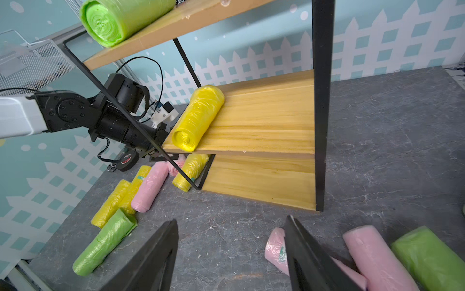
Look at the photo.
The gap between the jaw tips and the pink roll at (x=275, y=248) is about 22.1 centimeters.
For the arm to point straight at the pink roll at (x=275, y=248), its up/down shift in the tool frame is 18.0 centimeters down.
